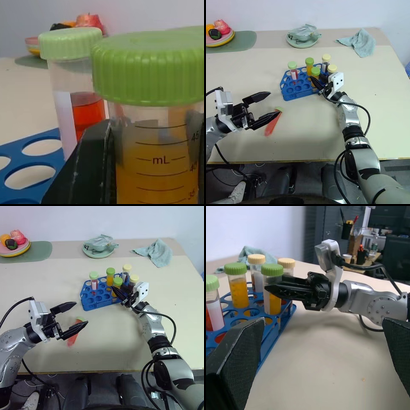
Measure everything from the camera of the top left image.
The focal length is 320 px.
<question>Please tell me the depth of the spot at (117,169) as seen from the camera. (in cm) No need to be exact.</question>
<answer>approx. 9 cm</answer>
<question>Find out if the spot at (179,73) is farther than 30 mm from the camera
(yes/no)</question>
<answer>yes</answer>
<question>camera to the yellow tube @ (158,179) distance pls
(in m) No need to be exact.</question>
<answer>approx. 0.08 m</answer>
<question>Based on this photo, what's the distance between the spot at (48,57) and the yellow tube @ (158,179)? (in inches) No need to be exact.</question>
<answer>approx. 4 in</answer>
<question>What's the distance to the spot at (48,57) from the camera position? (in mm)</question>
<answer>approx. 168 mm</answer>
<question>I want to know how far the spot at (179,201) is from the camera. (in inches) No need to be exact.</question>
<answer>approx. 3 in</answer>
